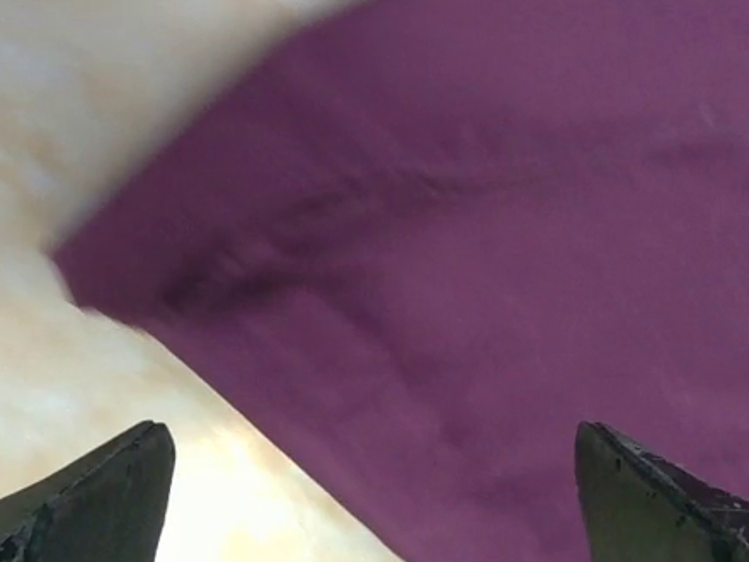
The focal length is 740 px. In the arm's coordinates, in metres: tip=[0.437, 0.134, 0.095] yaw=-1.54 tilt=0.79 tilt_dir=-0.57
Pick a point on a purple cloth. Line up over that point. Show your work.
Purple cloth: pixel (576, 193)
Going straight down, the gripper lands at: (242, 343)
Error right in the picture: about 0.123 m
Error up in the picture: about 0.038 m
Picture right, in the arm's axes = (cos(yaw), sin(yaw)) = (cos(-1.54), sin(-1.54)) = (0.031, -1.000)
Picture up, in the arm's axes = (-sin(yaw), cos(yaw)) = (1.000, 0.031)
Move = error right * picture right + error up * picture up = 0.123 * (0.031, -1.000) + 0.038 * (1.000, 0.031) = (0.042, -0.122) m
New position = tip + move = (0.437, 0.134) + (0.042, -0.122) = (0.479, 0.012) m
Distance to move = sqrt(0.042^2 + (-0.122)^2) = 0.129 m
Lined up before the move (within 0.02 m)? 0.129 >= 0.02, so no
